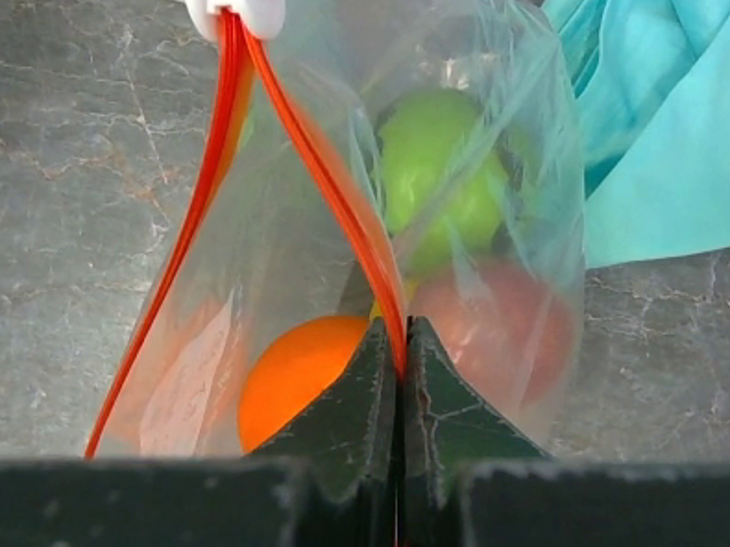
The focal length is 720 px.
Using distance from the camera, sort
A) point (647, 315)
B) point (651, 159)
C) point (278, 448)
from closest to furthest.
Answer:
point (278, 448) < point (651, 159) < point (647, 315)

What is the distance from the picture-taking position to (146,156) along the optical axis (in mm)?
378

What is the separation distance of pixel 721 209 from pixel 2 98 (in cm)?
37.1

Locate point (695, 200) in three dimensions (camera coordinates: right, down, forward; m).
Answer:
(0.163, -0.036, 0.343)

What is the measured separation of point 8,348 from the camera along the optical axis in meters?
0.382

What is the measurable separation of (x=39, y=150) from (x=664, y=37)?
0.324 metres

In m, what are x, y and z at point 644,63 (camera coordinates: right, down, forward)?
(0.139, -0.104, 0.346)

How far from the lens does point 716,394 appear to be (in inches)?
14.38

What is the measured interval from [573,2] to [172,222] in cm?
23.1

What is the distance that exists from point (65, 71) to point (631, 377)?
1.095ft

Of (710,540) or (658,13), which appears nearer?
(710,540)

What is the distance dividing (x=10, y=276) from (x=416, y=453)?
352 mm

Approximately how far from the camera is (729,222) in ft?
1.144

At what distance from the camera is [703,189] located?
34.2cm

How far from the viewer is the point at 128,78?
378mm

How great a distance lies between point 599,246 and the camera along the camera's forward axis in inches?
13.29

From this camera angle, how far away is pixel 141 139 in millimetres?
378

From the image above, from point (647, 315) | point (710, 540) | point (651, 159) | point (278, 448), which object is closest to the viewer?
point (710, 540)

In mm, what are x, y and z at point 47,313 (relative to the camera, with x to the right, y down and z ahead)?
(-163, 20, 381)

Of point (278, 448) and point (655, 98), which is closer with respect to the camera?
point (278, 448)

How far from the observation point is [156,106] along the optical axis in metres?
0.377

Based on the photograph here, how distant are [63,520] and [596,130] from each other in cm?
34.5

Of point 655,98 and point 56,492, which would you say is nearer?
point 56,492
